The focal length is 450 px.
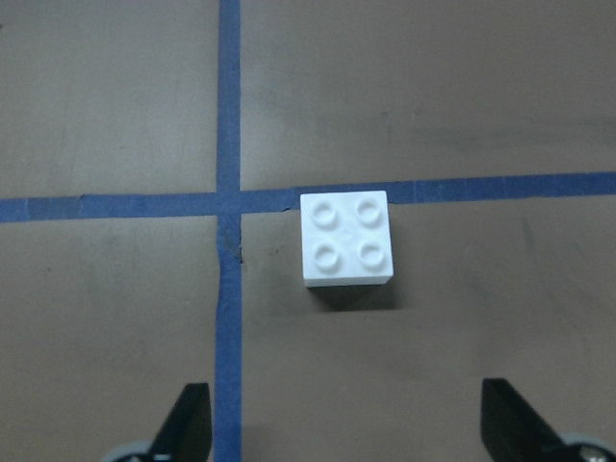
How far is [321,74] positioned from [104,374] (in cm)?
15.2

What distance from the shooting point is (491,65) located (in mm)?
199

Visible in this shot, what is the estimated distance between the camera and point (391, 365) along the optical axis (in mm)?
166

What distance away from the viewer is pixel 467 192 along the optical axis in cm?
18.3

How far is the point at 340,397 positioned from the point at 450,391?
40 millimetres

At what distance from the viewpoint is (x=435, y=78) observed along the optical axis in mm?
198

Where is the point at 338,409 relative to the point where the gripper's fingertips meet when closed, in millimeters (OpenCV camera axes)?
(-1, 7, 3)

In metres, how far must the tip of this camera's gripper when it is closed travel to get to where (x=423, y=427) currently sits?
0.032

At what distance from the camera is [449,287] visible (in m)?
0.173

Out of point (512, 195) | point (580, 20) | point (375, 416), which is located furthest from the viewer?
point (580, 20)

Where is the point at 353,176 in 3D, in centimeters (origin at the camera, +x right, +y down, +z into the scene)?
(1.8, -2.3, 18.7)

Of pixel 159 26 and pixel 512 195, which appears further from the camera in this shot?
pixel 159 26

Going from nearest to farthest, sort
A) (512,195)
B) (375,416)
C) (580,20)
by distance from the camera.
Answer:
(375,416), (512,195), (580,20)

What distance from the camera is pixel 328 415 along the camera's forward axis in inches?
6.39

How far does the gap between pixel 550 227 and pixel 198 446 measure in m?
0.151

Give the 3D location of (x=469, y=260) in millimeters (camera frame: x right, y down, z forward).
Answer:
(63, 12, 176)

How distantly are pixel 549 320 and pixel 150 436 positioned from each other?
0.154m

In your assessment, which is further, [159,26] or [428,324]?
[159,26]

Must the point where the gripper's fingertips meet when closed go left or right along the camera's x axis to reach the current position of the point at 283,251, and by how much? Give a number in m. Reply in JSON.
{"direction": "left", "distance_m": 0.022}

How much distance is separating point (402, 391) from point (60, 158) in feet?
0.558

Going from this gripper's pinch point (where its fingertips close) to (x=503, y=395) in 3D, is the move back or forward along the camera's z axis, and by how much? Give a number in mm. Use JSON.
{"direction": "back", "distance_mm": 29}

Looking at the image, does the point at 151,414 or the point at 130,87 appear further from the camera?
the point at 130,87

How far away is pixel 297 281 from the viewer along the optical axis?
176 mm

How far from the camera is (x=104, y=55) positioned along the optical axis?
0.205 meters

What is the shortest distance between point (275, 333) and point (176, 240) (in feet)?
0.181

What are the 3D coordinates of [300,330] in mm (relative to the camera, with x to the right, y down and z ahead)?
(-4, 38, 171)

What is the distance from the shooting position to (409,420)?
161 millimetres
